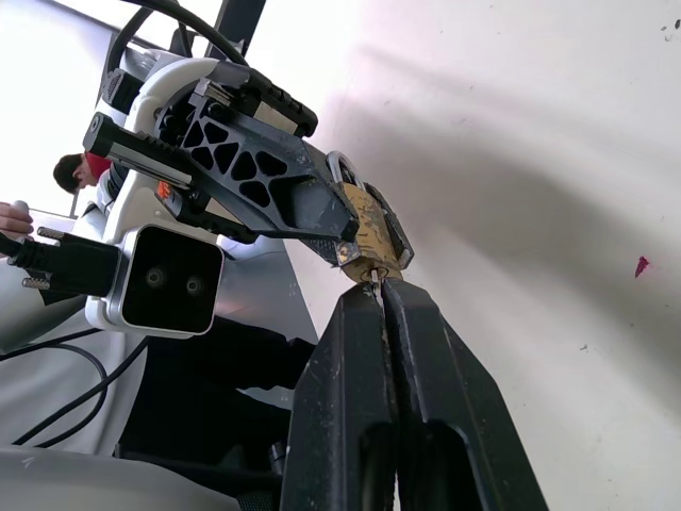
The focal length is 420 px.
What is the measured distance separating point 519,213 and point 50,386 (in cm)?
73.6

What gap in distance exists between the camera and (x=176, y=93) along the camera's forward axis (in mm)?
158

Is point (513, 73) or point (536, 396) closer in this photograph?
point (536, 396)

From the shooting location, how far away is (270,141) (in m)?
0.12

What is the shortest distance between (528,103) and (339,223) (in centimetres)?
14.4

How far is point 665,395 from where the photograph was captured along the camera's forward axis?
0.13 metres

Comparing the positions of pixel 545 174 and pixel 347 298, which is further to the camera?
pixel 545 174

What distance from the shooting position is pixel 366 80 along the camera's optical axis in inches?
12.59

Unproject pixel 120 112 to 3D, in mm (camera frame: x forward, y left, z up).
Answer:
(178, 91, 62)

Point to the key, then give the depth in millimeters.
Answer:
(375, 283), 95 millimeters

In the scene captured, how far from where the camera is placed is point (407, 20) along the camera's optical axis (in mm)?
289

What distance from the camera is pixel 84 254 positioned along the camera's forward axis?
0.542 feet

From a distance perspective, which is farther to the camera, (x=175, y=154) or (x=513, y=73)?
(x=513, y=73)

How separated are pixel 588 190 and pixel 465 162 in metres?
0.07

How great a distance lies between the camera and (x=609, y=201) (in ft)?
0.50

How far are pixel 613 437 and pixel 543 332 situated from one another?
42mm

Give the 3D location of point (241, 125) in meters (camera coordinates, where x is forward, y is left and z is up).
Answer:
(0.126, 0.028, 0.040)

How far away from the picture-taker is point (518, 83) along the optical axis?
20.0 centimetres
